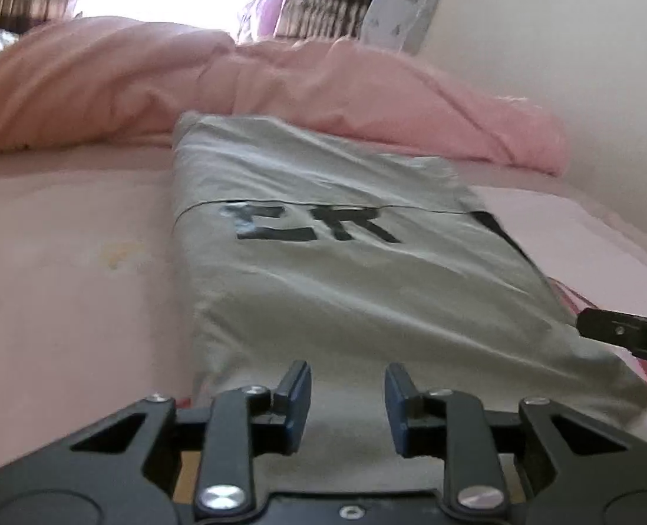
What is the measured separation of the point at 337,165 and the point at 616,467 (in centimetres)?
36.3

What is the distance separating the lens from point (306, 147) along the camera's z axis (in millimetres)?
408

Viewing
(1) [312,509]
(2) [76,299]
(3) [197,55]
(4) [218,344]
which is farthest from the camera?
(3) [197,55]

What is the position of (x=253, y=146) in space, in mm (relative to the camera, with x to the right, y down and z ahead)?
(-67, -109, 401)

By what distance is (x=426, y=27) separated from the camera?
2.166 m

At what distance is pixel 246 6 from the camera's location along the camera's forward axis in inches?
93.80

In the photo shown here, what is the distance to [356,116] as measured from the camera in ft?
2.249

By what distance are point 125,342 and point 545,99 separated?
1792 mm

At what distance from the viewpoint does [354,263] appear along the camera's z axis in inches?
10.23

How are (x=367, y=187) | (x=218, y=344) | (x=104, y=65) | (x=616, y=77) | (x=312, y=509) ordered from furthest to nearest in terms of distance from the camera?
1. (x=616, y=77)
2. (x=104, y=65)
3. (x=367, y=187)
4. (x=218, y=344)
5. (x=312, y=509)

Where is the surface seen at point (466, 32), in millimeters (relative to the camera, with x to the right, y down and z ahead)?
(702, -1163, 1906)

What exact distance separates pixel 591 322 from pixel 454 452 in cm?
21.9

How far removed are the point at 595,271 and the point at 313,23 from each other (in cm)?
217.6

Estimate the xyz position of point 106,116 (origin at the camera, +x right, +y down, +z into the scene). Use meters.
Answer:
(-0.278, -0.185, 0.488)

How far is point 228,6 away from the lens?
95.95 inches

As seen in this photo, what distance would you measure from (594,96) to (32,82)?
5.496 feet

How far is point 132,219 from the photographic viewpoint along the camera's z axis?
1.114 feet

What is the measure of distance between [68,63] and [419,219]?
0.448 metres

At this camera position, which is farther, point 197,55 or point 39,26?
point 39,26

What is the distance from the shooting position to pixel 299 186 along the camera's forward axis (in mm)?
348

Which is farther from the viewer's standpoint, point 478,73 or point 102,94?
point 478,73

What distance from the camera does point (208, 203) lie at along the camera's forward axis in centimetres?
30.5

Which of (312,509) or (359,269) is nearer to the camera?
(312,509)
